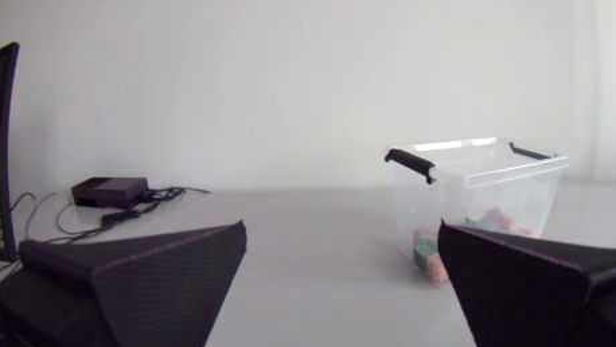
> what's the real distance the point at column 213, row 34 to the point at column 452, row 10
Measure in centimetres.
~64.6 cm
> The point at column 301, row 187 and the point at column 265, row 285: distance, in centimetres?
~42.1 cm
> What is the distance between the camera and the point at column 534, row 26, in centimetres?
~64.3 cm
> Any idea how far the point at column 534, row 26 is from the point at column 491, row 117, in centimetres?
~33.3 cm
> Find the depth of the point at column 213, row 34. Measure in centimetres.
~72.4 cm
